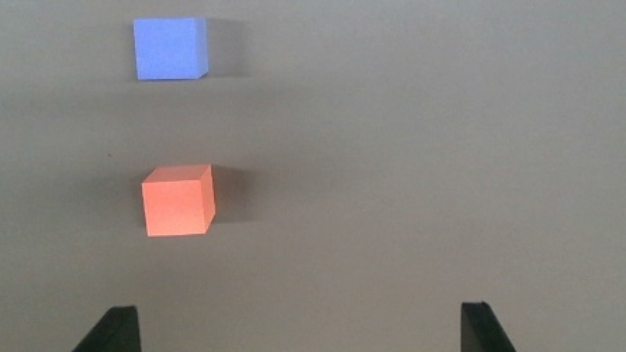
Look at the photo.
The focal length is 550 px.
(1) What does the blue block at [172, 45] measure across?
Solution: approximately 2.7 inches
(2) Range to the orange block at [179, 193]?
Solution: approximately 22.4 inches
